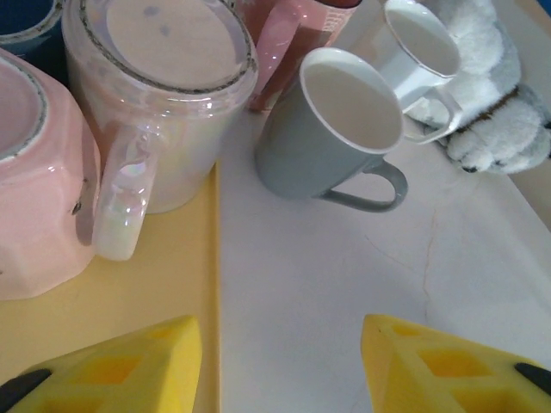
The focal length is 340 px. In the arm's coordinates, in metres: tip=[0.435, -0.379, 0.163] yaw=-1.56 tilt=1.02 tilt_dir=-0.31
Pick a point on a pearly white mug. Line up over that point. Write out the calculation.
Pearly white mug: pixel (164, 95)
Going straight down, the gripper lands at: (180, 361)
Gap right in the picture ~ -0.042 m
Gap up in the picture ~ 0.088 m
Picture right, in the arm's axes = (cos(yaw), sin(yaw)) = (cos(-1.56), sin(-1.56)) = (0.011, -1.000)
Picture up, in the arm's axes = (-sin(yaw), cos(yaw)) = (1.000, 0.011)
Move = gap right * picture right + gap up * picture up = -0.042 * (0.011, -1.000) + 0.088 * (1.000, 0.011) = (0.088, 0.043) m
Goal = tip + move = (0.435, -0.379) + (0.088, 0.043) = (0.523, -0.336) m
Distance to move = sqrt(0.088**2 + 0.043**2) = 0.098 m
Lined up already (within 0.02 m)? 0.098 >= 0.02, so no
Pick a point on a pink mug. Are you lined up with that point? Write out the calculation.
Pink mug: pixel (34, 172)
Going straight down, the gripper lands at: (180, 361)
Gap right in the picture ~ -0.075 m
Gap up in the picture ~ 0.048 m
Picture right, in the arm's axes = (cos(yaw), sin(yaw)) = (cos(-1.56), sin(-1.56)) = (0.011, -1.000)
Picture up, in the arm's axes = (-sin(yaw), cos(yaw)) = (1.000, 0.011)
Move = gap right * picture right + gap up * picture up = -0.075 * (0.011, -1.000) + 0.048 * (1.000, 0.011) = (0.047, 0.076) m
Goal = tip + move = (0.435, -0.379) + (0.047, 0.076) = (0.482, -0.303) m
Distance to move = sqrt(0.047**2 + 0.076**2) = 0.089 m
Lined up (within 0.02 m)? 0.089 >= 0.02, so no
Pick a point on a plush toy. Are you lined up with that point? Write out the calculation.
Plush toy: pixel (499, 103)
Going straight down, the gripper lands at: (180, 361)
Gap right in the picture ~ 0.293 m
Gap up in the picture ~ 0.255 m
Picture right, in the arm's axes = (cos(yaw), sin(yaw)) = (cos(-1.56), sin(-1.56)) = (0.011, -1.000)
Picture up, in the arm's axes = (-sin(yaw), cos(yaw)) = (1.000, 0.011)
Move = gap right * picture right + gap up * picture up = 0.293 * (0.011, -1.000) + 0.255 * (1.000, 0.011) = (0.258, -0.290) m
Goal = tip + move = (0.435, -0.379) + (0.258, -0.290) = (0.693, -0.669) m
Distance to move = sqrt(0.258**2 + (-0.290)**2) = 0.388 m
Lined up (within 0.02 m)? 0.388 >= 0.02, so no
